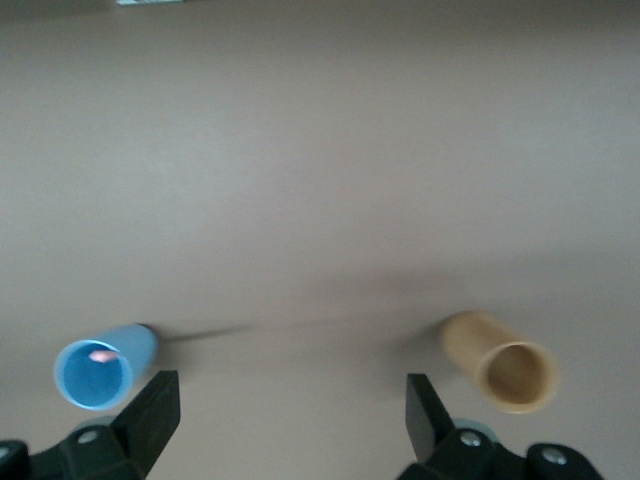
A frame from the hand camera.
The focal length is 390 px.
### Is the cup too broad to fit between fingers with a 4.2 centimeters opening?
Yep

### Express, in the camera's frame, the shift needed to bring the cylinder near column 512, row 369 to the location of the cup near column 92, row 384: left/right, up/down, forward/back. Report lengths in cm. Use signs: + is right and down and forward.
(-49.2, +2.3, +1.4)

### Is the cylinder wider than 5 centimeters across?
Yep

